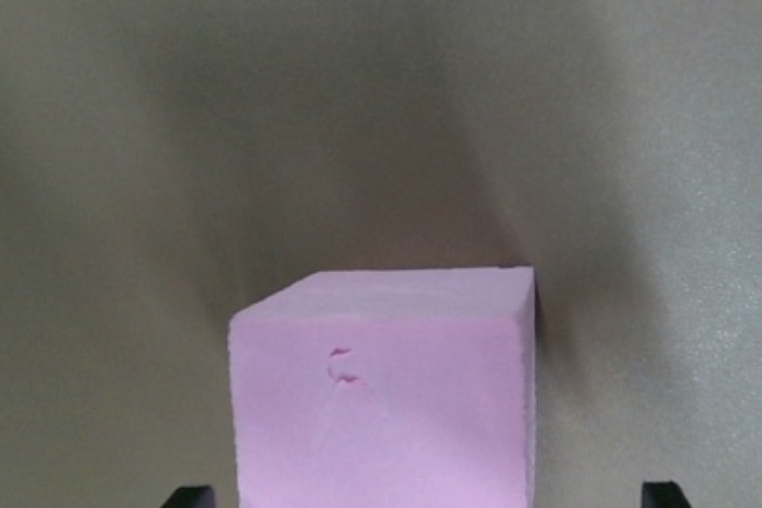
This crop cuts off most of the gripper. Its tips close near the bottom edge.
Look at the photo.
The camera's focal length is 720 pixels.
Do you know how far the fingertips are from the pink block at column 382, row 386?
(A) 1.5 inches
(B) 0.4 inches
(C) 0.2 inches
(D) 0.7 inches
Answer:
A
